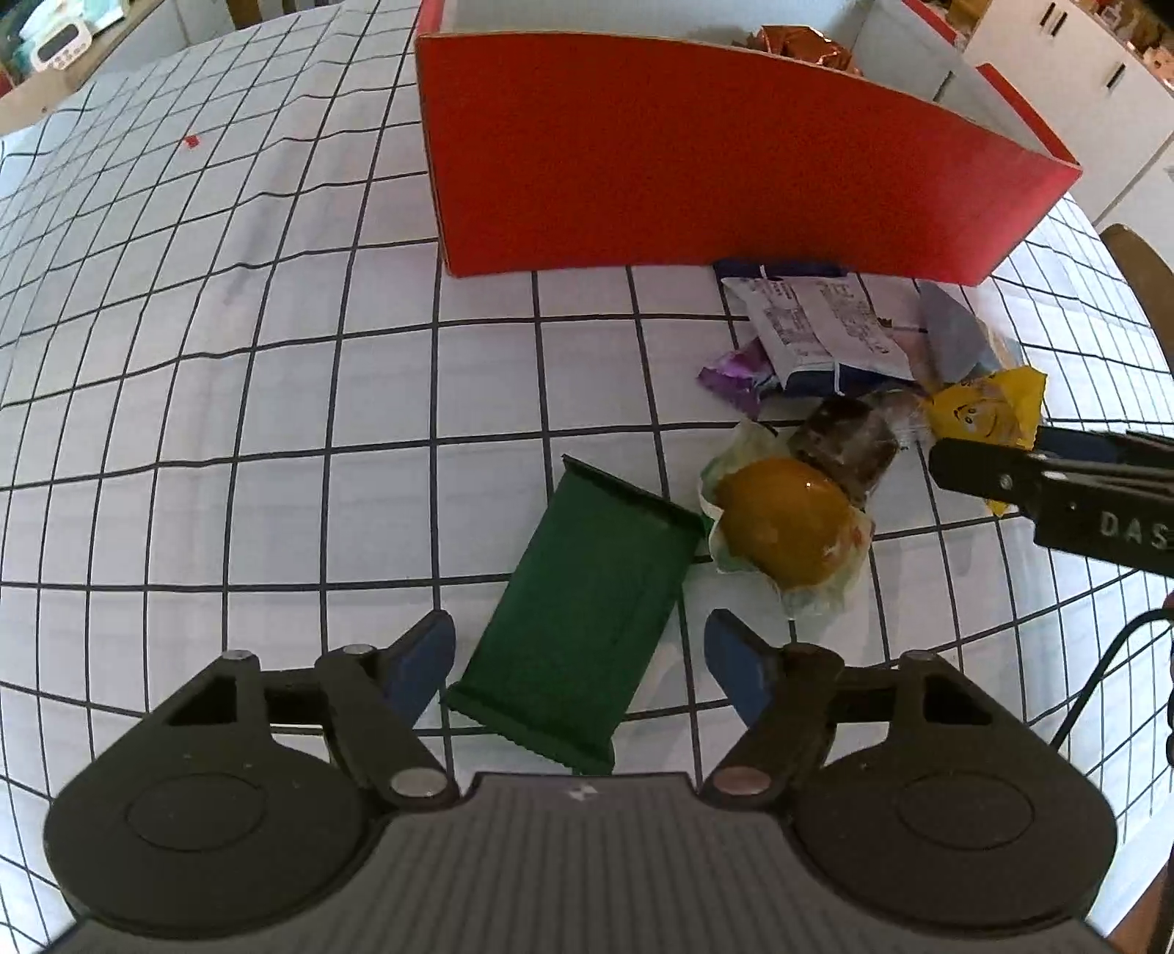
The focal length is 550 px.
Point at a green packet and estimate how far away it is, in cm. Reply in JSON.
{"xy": [587, 609], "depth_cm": 15.8}
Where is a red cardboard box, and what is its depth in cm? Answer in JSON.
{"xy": [704, 175], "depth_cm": 16.1}
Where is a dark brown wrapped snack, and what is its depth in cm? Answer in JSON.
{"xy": [843, 439], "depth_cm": 16.9}
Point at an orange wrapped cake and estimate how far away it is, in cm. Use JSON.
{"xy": [789, 529], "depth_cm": 15.4}
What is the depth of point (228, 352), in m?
0.186
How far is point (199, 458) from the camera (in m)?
0.172
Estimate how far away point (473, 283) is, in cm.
20.3
